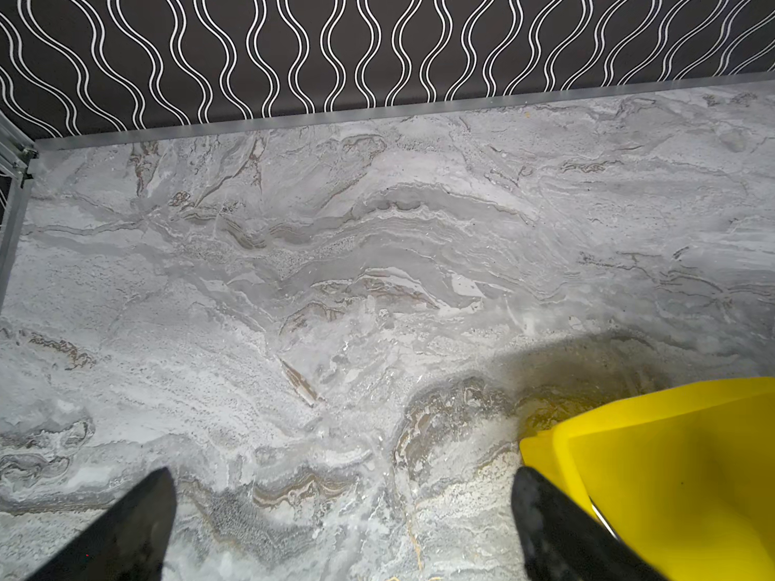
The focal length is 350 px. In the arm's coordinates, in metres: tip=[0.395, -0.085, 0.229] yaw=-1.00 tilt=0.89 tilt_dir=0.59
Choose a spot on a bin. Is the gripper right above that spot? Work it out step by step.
Bin: at (690, 457)
Going straight down, the gripper lands at: (347, 475)
Offset right in the picture ≈ 0.291 m
Offset up in the picture ≈ 0.011 m
Picture right, in the arm's axes = (cos(yaw), sin(yaw)) = (cos(-1.00), sin(-1.00)) = (0.540, -0.841)
Picture up, in the arm's axes = (-sin(yaw), cos(yaw)) = (0.841, 0.540)
Move = offset right × picture right + offset up × picture up = 0.291 × (0.540, -0.841) + 0.011 × (0.841, 0.540) = (0.166, -0.239) m
Goal = tip + move = (0.395, -0.085) + (0.166, -0.239) = (0.561, -0.324) m
Distance to move = √(0.166² + (-0.239)²) = 0.291 m
Lined up (within 0.02 m)? 0.291 ≥ 0.02, so no
